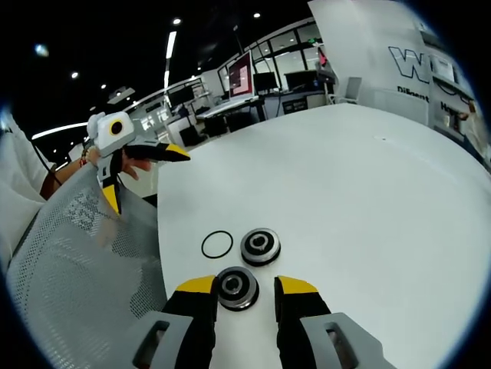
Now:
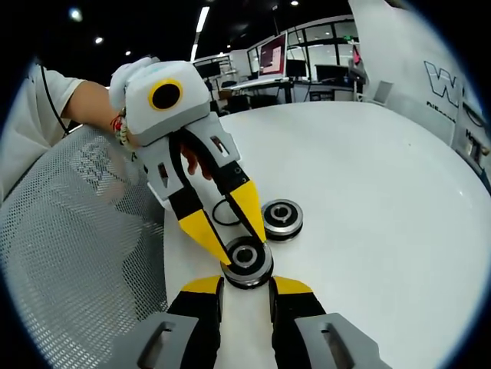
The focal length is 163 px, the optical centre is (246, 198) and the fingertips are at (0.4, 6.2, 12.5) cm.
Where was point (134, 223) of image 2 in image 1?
[134, 265]
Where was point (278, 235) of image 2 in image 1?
[259, 262]
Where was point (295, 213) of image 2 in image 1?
[272, 239]
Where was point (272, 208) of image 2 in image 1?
[251, 239]
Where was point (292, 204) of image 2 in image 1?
[268, 231]
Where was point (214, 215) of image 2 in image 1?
[203, 249]
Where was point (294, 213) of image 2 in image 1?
[271, 240]
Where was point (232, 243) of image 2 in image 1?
[220, 274]
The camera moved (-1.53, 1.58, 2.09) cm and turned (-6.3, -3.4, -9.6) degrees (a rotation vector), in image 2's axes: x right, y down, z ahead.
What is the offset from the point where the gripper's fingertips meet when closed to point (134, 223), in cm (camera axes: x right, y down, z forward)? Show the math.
Same point in image 1: (134, 265)
Lens distortion: too large to triangulate
Estimated depth ≈ 18.0 cm
Right of the camera ≈ -15.1 cm
Down from the camera ≈ 3.4 cm
Offset = (right, down, depth) − fingertips = (-15.1, 3.4, 18.0) − (0.4, 6.2, 12.5) = (-15.5, -2.8, 5.5) cm
Between the fingers? no
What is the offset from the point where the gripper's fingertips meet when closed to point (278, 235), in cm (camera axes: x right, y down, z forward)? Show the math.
Same point in image 1: (259, 262)
Lens distortion: small
Corrected for the turn = (259, 262) rotated by (6.3, 3.4, 9.6) degrees = (259, 244)
Disparity in x = 259 − 278 = -19 px
Pixels from centre = 259 − 246 = 13 px
Depth = (focal length × move right − pixels from centre × move ahead) ÷ disparity = (163 × (-1.53) − 13 × 2.09) ÷ (-19) = (-249.39 − 27.17) ÷ (-19) = -276.56 ÷ (-19) = 14.6 cm
Right of the camera = (x − centre x) × depth ÷ focal length = (278 − 246) × 14.6 ÷ 163 = 2.9 cm
Down from the camera = (y − centre y) × depth ÷ focal length = (235 − 198) × 14.6 ÷ 163 = 3.3 cm
Offset = (right, down, depth) − fingertips = (2.9, 3.3, 14.6) − (0.4, 6.2, 12.5) = (2.5, -2.9, 2.1) cm
Between the fingers? no
